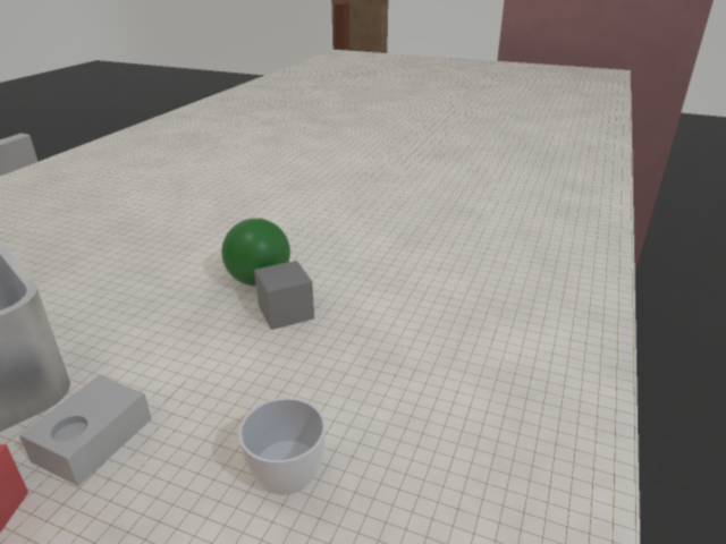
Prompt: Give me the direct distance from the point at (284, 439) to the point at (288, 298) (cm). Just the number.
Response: 14

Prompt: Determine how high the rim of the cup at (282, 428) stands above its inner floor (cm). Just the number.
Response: 3

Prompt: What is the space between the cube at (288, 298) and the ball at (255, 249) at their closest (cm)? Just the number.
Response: 1

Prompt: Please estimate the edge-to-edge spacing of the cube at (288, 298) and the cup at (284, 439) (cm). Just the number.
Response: 13

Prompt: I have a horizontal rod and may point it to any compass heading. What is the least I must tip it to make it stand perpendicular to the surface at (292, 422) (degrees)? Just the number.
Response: 10

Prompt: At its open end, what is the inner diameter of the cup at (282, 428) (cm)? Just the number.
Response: 5

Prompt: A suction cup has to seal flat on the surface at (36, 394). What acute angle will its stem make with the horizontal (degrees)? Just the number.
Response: 0

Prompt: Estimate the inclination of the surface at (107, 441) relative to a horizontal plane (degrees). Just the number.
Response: 90

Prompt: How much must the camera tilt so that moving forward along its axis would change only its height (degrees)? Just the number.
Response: 59

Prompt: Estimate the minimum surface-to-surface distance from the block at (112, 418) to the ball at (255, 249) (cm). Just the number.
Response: 16

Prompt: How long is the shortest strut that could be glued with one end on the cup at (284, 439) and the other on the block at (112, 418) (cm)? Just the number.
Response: 9

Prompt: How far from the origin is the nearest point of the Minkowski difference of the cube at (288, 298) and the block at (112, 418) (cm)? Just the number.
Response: 13

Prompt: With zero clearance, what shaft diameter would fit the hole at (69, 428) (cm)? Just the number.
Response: 2

